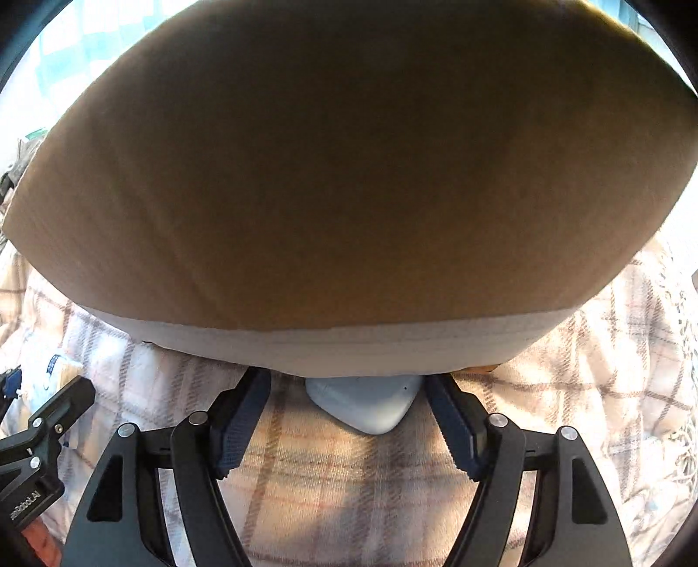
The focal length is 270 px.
**Question:** The point at [318, 483] — depth? Roughly is fine.
**Answer:** About 86 millimetres from the camera.

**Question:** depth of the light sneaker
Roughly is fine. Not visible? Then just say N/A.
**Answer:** N/A

**Question:** At what distance from the camera does the small pale grey case appear? Roughly is fine. Not visible? Then just say N/A.
**Answer:** I'd estimate 97 millimetres.

**Question:** the depth at the point at [513, 414]? Roughly is fine.
**Answer:** 94 millimetres from the camera.

